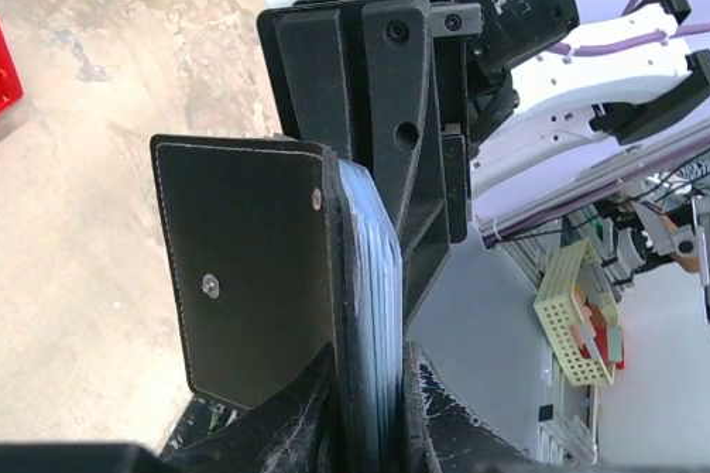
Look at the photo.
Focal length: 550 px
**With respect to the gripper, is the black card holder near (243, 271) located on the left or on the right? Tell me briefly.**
Horizontally, the black card holder near (243, 271) is offset from the gripper to the left.

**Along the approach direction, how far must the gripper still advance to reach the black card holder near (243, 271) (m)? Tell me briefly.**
The axial distance from the jaws to the black card holder near (243, 271) is 0.031 m.

